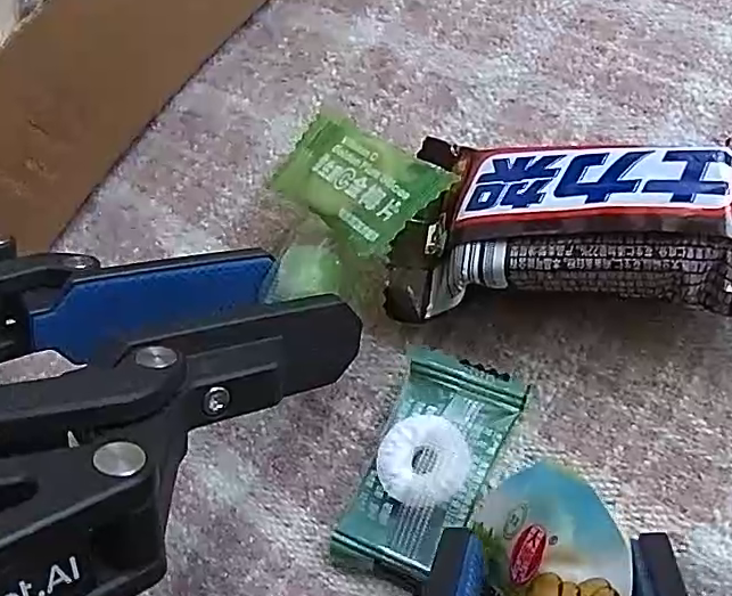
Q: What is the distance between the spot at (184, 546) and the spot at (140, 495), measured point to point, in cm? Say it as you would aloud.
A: seven centimetres
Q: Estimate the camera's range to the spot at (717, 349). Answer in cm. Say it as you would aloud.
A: twelve centimetres
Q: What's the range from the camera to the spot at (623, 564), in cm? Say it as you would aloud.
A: nine centimetres
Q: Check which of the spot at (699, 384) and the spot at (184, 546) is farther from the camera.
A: the spot at (184, 546)
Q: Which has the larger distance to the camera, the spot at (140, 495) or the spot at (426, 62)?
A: the spot at (426, 62)
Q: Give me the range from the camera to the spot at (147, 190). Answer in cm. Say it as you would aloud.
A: twenty centimetres
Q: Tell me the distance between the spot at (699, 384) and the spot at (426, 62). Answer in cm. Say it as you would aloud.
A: eleven centimetres
